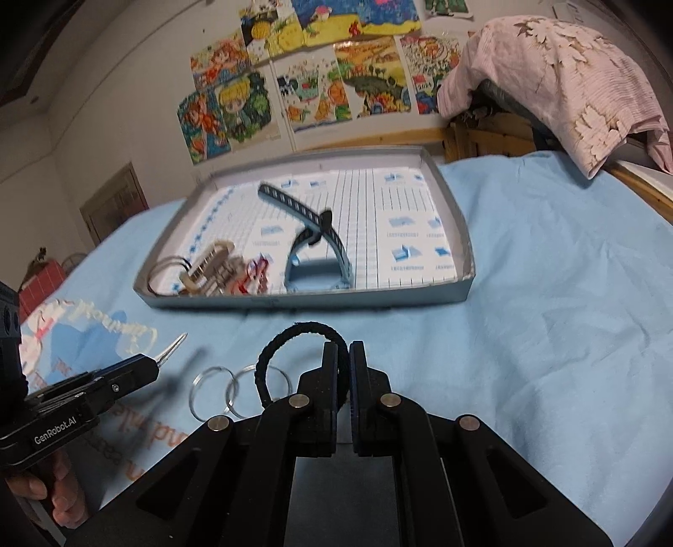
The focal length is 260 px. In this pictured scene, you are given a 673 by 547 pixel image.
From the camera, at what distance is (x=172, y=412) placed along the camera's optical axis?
14.3cm

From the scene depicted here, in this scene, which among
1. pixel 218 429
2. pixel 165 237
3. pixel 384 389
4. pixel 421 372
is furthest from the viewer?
pixel 165 237

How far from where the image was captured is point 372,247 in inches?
9.83

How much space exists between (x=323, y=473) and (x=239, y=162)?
1.274m

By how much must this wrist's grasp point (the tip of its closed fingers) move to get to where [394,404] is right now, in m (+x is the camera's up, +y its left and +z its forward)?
(-0.001, -0.017, -0.055)

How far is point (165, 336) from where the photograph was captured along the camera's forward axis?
212 mm

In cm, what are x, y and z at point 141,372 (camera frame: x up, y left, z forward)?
(-5.6, 12.4, 12.1)

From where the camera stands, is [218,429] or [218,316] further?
[218,316]

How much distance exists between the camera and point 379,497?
0.085m

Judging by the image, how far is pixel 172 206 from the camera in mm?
408

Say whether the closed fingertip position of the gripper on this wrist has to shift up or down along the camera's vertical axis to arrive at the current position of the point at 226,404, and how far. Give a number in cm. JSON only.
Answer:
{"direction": "down", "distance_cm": 4.3}

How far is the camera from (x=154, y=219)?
0.376 meters

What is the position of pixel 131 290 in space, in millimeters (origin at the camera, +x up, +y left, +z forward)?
(-9, 278, 265)

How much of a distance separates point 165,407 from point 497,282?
27.4 centimetres

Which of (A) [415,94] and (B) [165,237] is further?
(A) [415,94]

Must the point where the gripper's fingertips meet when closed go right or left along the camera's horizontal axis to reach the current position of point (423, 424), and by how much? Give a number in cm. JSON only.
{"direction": "right", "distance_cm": 2.4}

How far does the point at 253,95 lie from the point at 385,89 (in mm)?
573

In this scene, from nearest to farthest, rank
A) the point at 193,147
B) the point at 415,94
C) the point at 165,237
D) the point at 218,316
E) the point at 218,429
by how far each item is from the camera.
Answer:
1. the point at 218,429
2. the point at 218,316
3. the point at 165,237
4. the point at 415,94
5. the point at 193,147

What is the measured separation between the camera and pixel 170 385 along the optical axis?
16.6 cm

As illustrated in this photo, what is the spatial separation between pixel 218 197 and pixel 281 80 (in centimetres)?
86.4

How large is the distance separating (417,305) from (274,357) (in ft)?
0.377

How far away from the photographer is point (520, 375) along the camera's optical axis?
4.15 inches

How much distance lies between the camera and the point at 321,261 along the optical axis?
0.219 m

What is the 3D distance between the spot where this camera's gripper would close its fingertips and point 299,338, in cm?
6.8

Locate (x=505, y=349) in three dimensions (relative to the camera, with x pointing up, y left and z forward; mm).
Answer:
(-38, -98, 125)

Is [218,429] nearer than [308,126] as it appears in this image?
Yes

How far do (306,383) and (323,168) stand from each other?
0.347 meters
